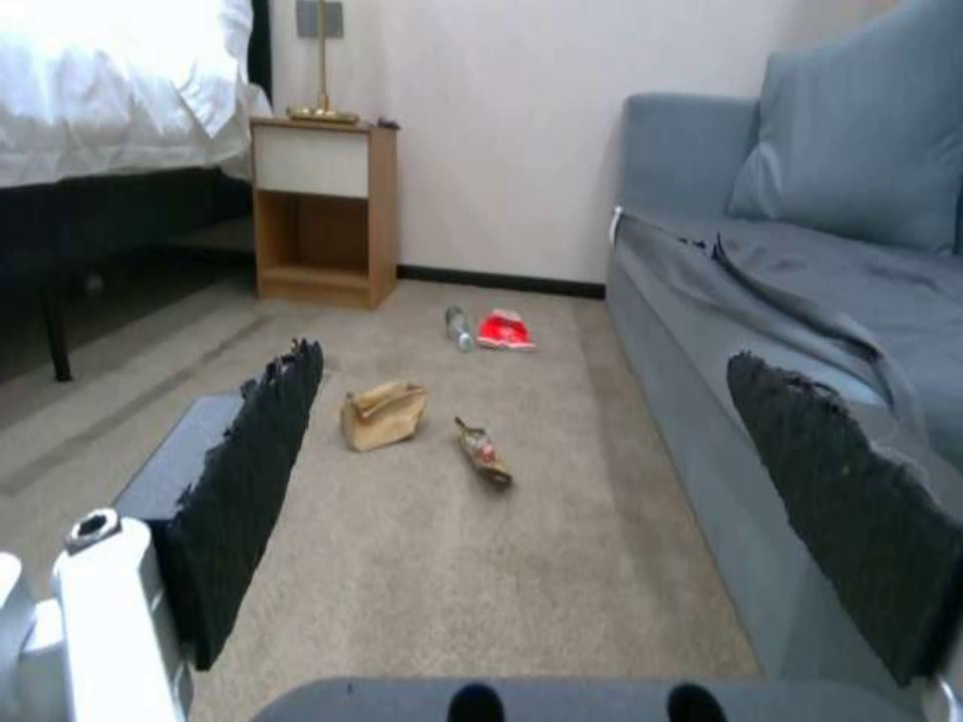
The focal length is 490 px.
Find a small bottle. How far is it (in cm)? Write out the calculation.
Position in the image: (456, 324)
Edges: (450, 307), (466, 351)
Apparent size = √((466 - 450)² + (351 - 307)²) = 47 px
True size ≈ 13.7 cm
Depth = focal length · true size / apparent size = 490 · 13.7 / 47 = 142.8 cm
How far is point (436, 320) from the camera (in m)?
1.586
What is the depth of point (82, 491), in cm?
74.4
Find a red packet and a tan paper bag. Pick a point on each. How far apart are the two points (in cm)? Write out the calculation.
Red packet: at (503, 329), depth ≈ 142.3 cm
Tan paper bag: at (379, 417), depth ≈ 94.3 cm
Difference in the image plane ≈ 30.1 cm
Depth difference = 142.3 - 94.3 = 48.0 cm
Total distance = √(difference in the image plane² + depth difference²) = √(30.1² + 48.0²) = 56.7 cm
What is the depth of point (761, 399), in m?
0.107
